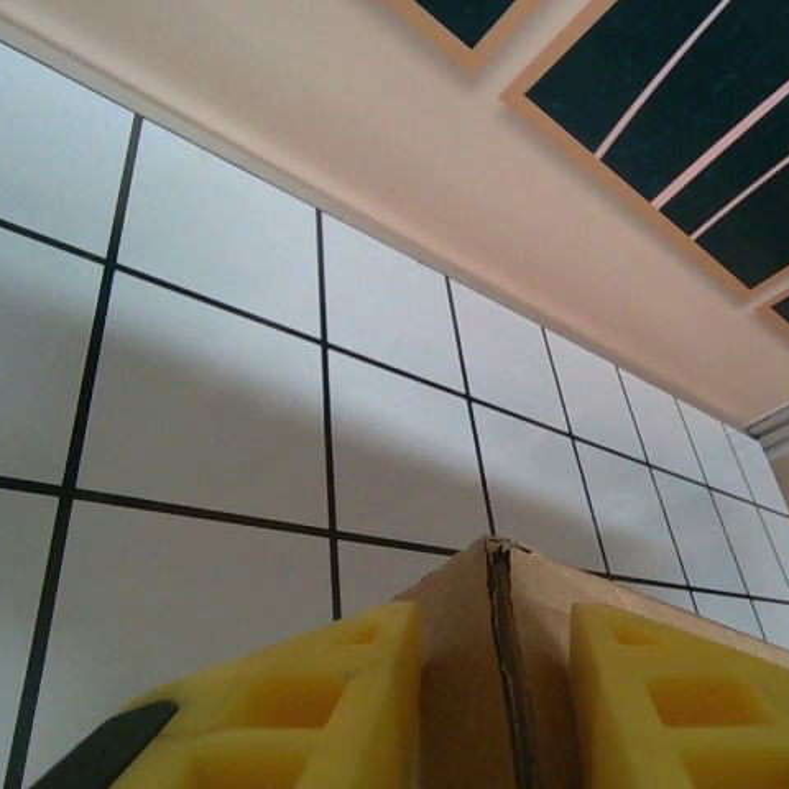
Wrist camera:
finger-to-cardboard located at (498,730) gap ... 1.7 centimeters.
